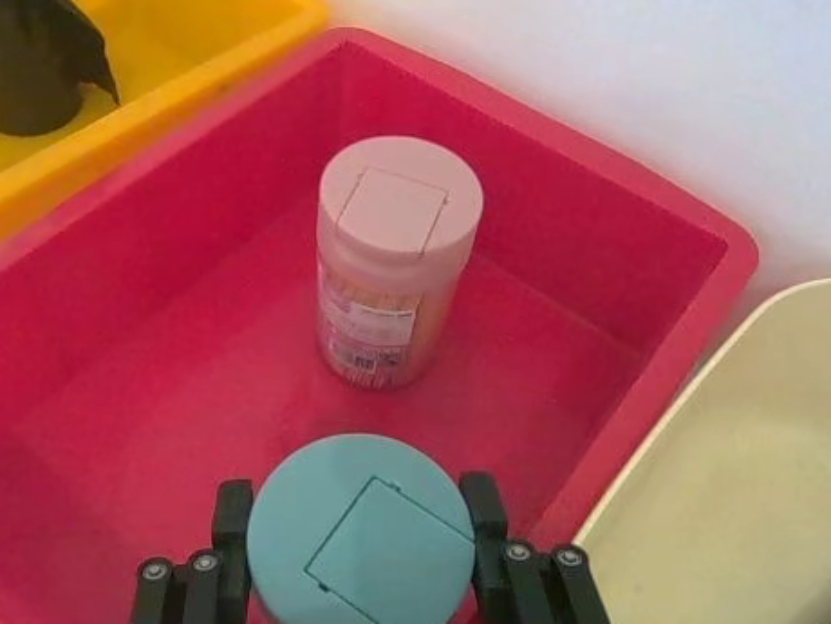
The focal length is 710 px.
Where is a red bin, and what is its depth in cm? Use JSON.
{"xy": [613, 266], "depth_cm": 25.8}
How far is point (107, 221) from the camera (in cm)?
23.4
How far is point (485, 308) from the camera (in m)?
0.284
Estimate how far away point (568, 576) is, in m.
0.134
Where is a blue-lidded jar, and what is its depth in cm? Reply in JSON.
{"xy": [362, 556], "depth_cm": 13.6}
